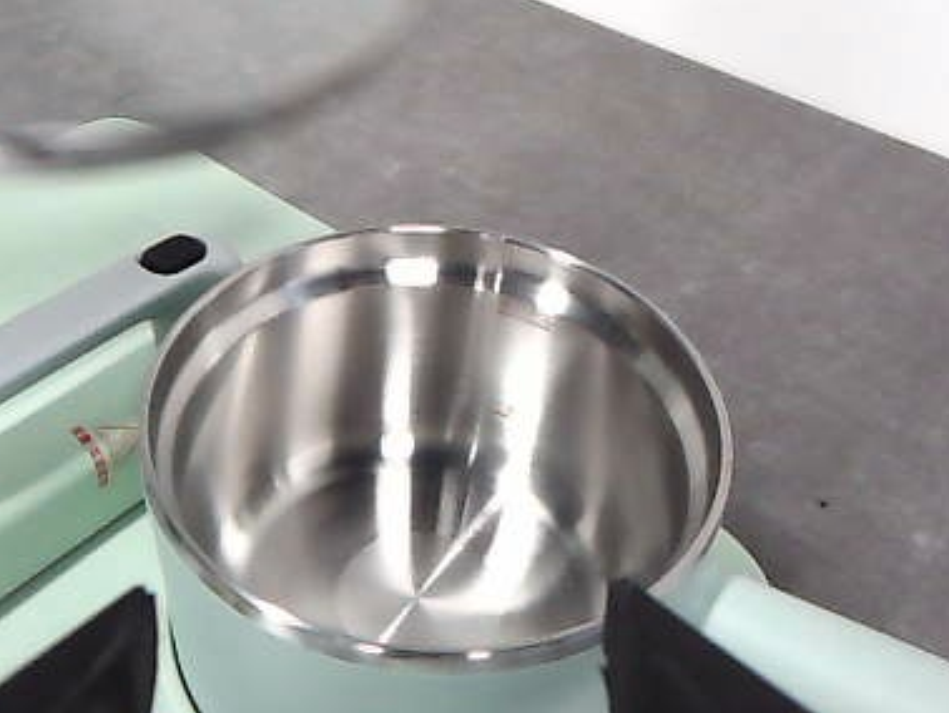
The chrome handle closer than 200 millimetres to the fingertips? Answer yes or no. No.
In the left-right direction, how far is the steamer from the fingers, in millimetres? 18 millimetres right.
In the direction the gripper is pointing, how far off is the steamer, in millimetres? 221 millimetres.
